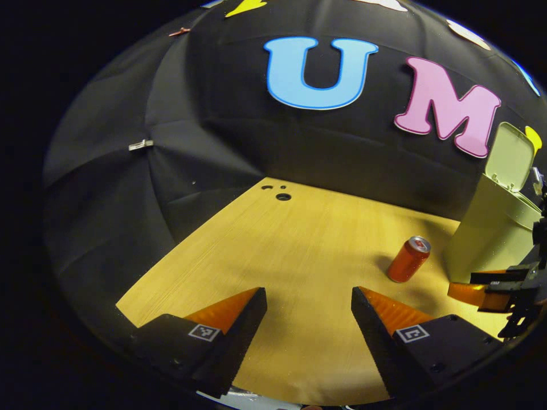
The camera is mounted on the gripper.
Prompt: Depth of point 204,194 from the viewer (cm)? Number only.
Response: 77.1

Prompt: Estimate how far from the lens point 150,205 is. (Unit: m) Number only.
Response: 0.601

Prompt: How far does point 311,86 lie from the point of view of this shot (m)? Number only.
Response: 0.423

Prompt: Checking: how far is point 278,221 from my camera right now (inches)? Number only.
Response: 20.7

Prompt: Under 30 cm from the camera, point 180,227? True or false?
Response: false

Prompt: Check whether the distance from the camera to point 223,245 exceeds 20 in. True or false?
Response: false

